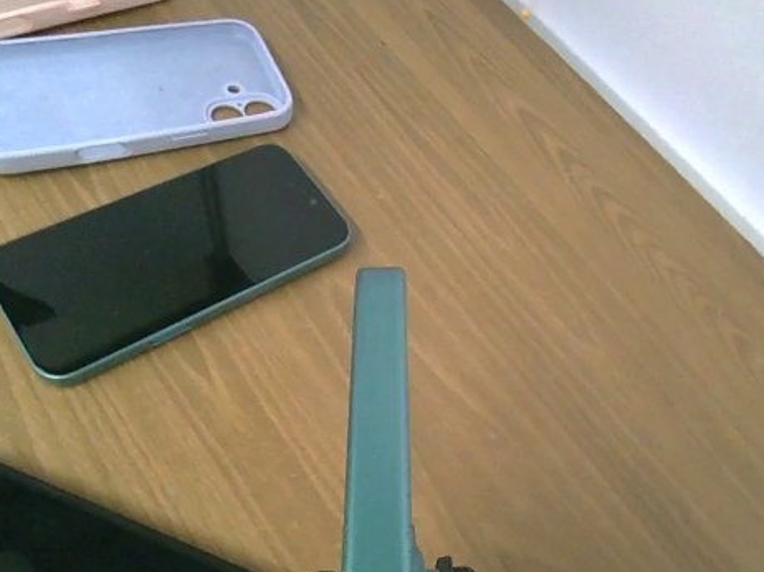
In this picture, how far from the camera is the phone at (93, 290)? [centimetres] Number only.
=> 26.2
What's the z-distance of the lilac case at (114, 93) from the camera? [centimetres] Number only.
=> 31.6
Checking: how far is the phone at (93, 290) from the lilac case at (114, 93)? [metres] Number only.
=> 0.119
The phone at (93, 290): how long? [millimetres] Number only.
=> 144
